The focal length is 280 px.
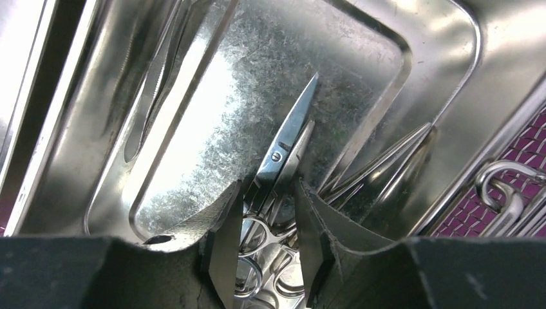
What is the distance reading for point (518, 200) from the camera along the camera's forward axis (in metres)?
0.09

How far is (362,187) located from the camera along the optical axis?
6.05 inches

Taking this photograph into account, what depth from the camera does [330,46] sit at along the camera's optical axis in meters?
0.14

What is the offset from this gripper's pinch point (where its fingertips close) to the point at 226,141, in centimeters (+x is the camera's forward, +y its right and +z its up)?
(0.4, -2.3, 2.4)

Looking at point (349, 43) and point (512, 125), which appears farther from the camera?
point (349, 43)

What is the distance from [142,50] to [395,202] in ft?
0.51

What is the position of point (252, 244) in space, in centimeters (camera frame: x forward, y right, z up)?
(16.4, -1.2, -5.3)

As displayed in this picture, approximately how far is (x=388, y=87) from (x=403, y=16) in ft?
0.11

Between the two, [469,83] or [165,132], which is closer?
[469,83]

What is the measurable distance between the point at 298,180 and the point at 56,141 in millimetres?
112

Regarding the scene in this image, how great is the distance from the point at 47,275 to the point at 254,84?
12.6 cm

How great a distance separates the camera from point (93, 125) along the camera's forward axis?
141 millimetres

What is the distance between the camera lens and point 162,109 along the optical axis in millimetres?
154

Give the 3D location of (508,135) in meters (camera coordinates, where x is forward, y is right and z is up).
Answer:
(0.098, 0.085, 0.007)

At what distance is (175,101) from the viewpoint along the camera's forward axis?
0.15 m

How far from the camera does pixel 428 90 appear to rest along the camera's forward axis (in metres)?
0.14

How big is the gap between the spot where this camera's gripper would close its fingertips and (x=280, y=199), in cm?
1.3

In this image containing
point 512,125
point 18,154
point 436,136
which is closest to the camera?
point 512,125

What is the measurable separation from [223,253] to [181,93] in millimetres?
97

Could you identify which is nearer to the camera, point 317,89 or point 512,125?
point 512,125

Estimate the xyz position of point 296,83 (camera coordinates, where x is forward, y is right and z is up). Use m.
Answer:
(0.144, 0.013, 0.037)

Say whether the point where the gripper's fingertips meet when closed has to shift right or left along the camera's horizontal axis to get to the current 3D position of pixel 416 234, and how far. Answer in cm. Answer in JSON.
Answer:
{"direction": "right", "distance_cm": 6.1}

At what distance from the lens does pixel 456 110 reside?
0.14 meters

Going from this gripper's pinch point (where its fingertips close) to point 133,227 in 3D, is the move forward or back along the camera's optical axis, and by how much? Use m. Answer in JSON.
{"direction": "forward", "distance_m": 0.024}

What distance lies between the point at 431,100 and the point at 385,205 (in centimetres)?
5.9

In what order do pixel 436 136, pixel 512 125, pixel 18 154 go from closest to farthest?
1. pixel 512 125
2. pixel 18 154
3. pixel 436 136

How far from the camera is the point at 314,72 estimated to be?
14.2cm
